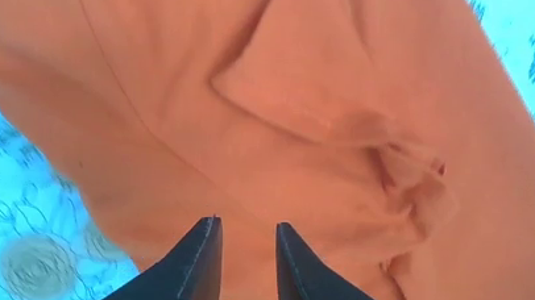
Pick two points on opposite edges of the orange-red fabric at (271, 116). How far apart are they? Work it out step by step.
Physical span ≈ 21.2 cm
Opposite edges: (92, 212), (470, 11)
Span in pixels = √((470 - 92)² + (212 - 11)²) = 428 px
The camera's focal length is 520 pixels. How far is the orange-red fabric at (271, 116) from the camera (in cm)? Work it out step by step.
Depth = focal length × physical span / span in pixels = 520 × 21.2 / 428 = 25.8 cm
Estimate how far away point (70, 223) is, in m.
0.251
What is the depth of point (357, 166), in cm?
26.1
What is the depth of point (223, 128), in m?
0.251
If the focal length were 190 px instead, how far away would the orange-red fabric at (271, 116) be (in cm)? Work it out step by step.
Depth = focal length × physical span / span in pixels = 190 × 21.2 / 428 = 9.4 cm
